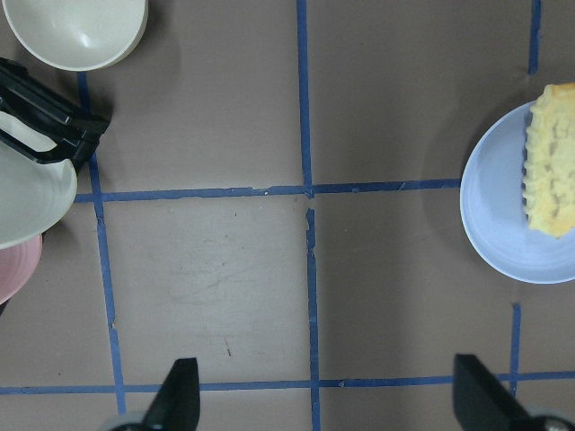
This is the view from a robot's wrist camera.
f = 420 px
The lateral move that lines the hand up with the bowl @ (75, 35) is 242 millimetres left.
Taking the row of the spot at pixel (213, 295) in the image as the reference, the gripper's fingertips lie below it.
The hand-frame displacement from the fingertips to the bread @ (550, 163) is 255 millimetres right, 81 millimetres up and 283 millimetres forward.
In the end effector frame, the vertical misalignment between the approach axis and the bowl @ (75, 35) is 216 millimetres up.
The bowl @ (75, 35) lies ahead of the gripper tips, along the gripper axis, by 303 millimetres.
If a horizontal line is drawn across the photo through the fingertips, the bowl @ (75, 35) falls above it.
